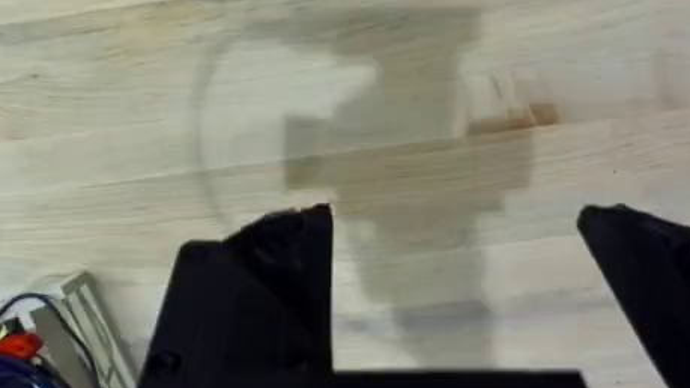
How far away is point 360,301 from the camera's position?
0.467 m

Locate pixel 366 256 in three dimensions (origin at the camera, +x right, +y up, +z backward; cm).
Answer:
(1.8, -5.2, -46.0)

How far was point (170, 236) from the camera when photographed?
460 mm

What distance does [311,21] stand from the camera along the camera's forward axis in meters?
0.424

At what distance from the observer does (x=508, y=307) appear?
0.465 metres

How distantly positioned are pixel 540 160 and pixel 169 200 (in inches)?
12.01

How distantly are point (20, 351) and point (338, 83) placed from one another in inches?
12.88

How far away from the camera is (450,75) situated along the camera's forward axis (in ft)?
1.410

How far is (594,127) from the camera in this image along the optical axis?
0.435 metres

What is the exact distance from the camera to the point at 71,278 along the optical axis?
0.445 metres

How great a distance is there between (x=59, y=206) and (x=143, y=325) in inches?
4.88

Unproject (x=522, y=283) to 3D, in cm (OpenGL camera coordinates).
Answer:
(14.7, -7.4, -46.1)

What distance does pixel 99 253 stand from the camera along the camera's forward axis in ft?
1.522

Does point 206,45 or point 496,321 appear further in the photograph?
point 496,321

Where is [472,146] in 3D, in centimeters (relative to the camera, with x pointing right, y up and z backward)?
(10.2, 3.8, -44.0)

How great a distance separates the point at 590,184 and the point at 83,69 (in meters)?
0.418

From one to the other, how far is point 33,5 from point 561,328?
50.6cm

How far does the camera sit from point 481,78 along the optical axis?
1.410 ft

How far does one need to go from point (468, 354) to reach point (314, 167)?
0.207 meters

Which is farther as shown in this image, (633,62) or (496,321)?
(496,321)

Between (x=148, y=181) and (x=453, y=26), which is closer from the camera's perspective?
(x=453, y=26)
